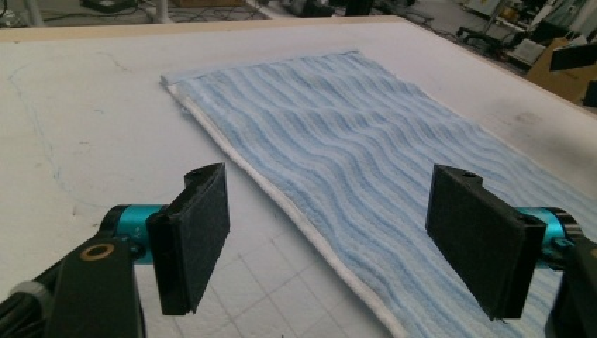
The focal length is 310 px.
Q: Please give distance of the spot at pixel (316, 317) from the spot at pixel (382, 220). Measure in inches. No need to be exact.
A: 3
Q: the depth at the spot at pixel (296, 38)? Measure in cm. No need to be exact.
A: 40
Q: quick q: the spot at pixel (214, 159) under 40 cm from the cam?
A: yes
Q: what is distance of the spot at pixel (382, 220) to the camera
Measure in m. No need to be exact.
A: 0.20
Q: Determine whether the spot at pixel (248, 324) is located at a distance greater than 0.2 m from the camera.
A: no
